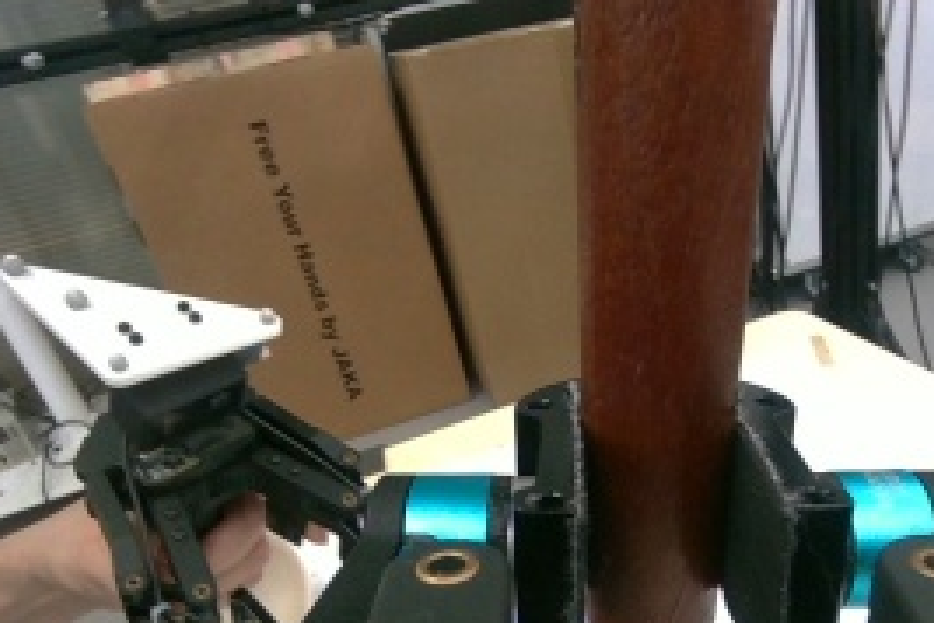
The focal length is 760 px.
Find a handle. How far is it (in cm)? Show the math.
Pixel: (666, 313)
Edge pixels: (582, 329), (743, 329)
Size in the image = 743 - 582 = 161 px
Real size ≈ 1.8 cm
Depth = focal length · real size / size in the image = 760 · 1.8 / 161 = 8.5 cm
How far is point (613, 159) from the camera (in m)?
0.078
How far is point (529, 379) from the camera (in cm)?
210.1
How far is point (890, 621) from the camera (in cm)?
6.7
